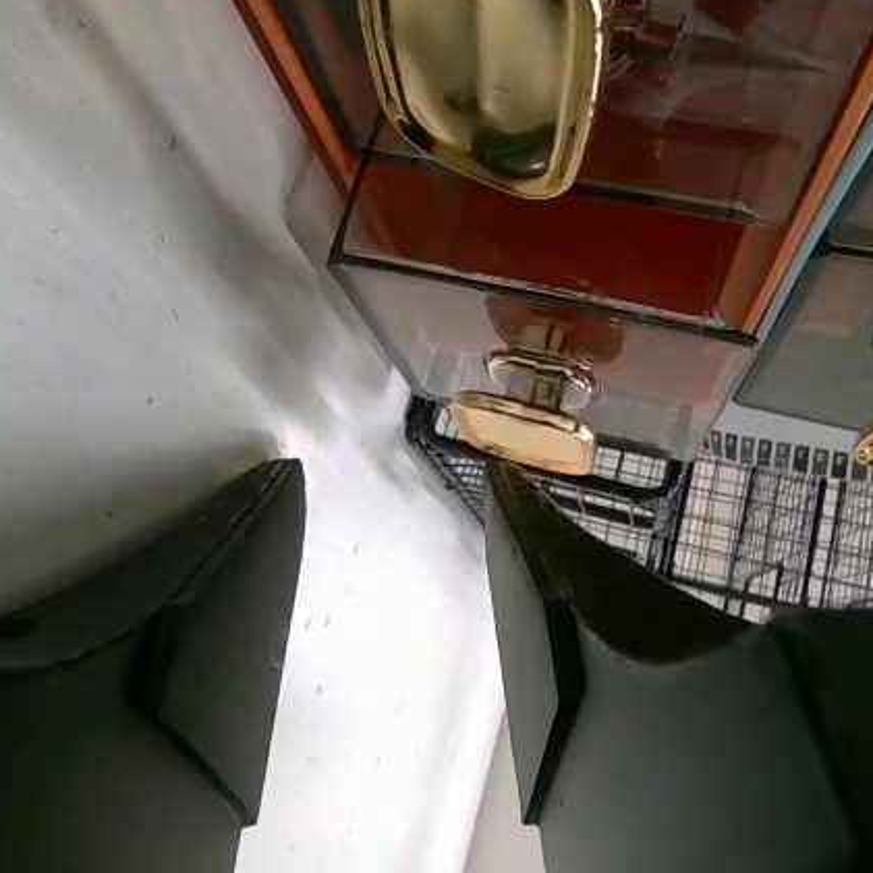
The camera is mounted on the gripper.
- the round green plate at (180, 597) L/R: Not found.
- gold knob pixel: (519, 432)
